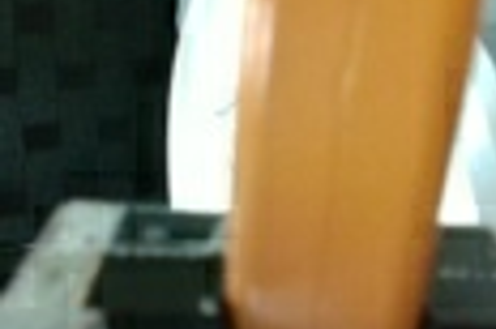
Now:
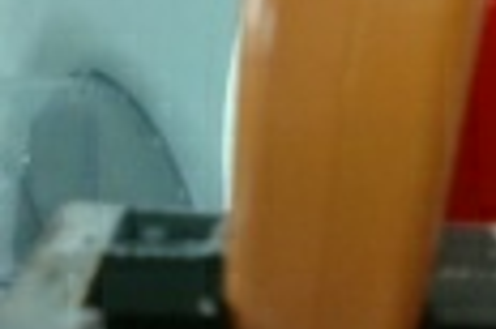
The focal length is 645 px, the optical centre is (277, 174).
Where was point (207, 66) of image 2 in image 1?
out of view
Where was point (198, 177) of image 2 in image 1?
out of view
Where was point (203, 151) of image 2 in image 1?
out of view
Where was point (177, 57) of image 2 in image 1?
out of view
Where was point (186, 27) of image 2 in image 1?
out of view
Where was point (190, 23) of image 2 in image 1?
out of view
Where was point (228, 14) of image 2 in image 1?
out of view
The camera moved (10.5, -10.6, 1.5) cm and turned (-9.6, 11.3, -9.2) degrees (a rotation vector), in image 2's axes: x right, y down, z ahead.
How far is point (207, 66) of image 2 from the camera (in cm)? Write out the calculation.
Match in image 1: out of view, so can't triangulate
Depth: about 22.8 cm
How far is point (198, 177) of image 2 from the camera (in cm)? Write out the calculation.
Match in image 1: out of view, so can't triangulate
Depth: about 23.6 cm
